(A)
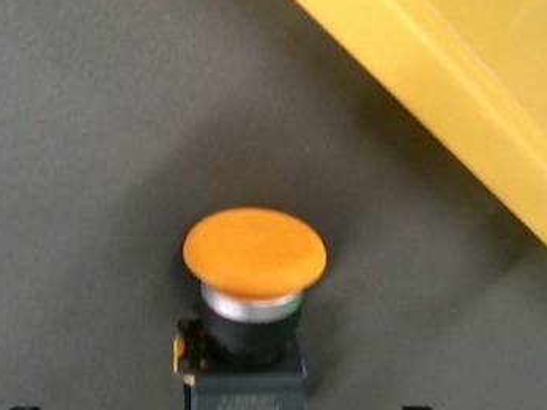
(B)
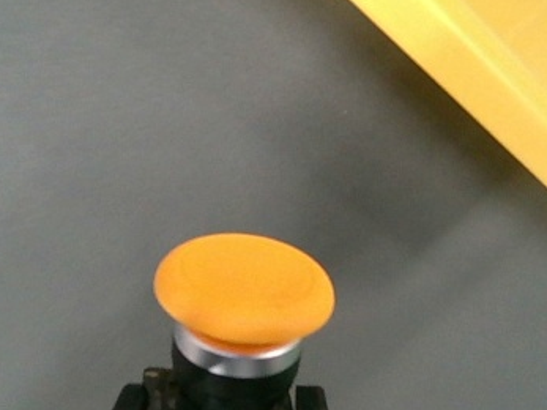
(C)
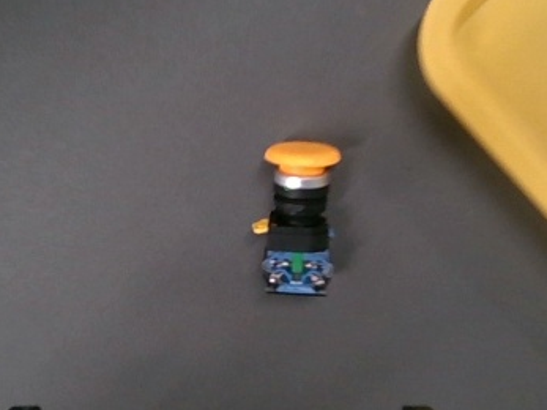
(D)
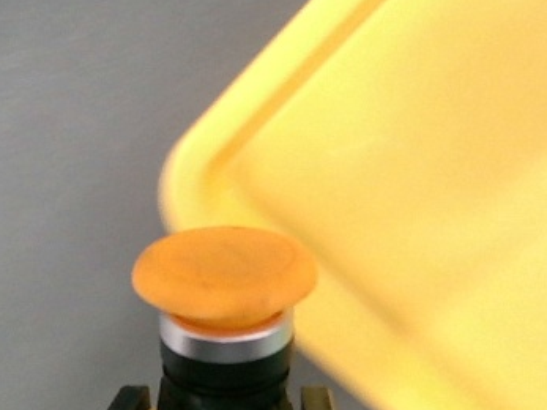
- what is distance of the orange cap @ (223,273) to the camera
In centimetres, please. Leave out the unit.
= 12.8
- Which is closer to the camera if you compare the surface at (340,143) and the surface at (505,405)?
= surface at (340,143)
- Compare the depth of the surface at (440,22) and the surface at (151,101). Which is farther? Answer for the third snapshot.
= surface at (151,101)
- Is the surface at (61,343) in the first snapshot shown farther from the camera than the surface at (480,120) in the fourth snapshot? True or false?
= false
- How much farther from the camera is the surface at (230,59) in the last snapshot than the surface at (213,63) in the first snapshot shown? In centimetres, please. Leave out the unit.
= 9.5
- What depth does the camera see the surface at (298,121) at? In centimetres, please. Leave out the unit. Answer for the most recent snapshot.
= 26.9
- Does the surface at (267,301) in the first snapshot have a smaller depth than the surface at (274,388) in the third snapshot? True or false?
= true
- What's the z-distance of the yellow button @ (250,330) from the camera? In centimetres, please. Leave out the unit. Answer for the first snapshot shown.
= 16.5
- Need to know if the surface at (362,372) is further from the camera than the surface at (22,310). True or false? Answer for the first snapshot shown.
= true
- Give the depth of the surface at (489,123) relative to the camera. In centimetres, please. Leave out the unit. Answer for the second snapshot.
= 18.6
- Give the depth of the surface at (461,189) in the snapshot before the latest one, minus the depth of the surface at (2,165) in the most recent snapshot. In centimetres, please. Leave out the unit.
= 6.2
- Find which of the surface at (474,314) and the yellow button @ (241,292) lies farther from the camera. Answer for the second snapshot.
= surface at (474,314)
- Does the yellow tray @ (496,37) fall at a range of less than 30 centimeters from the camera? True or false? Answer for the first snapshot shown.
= true
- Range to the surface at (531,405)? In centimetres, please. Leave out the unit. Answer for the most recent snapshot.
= 32.5
